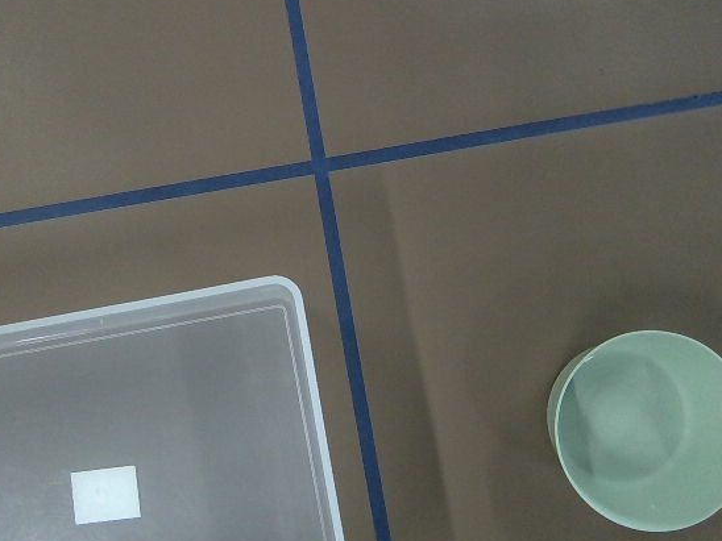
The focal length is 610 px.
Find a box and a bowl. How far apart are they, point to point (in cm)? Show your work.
Box: pixel (104, 438), depth ≈ 41.7 cm
Bowl: pixel (642, 428), depth ≈ 40.8 cm
Difference in the image plane ≈ 36.1 cm
Depth difference = 41.7 − 40.8 = 0.9 cm
Distance = √(difference in the image plane² + depth difference²) = √(36.1² + 0.9²) = 36.1 cm
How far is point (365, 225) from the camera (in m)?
0.423
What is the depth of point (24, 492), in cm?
41.5
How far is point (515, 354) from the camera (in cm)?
41.4
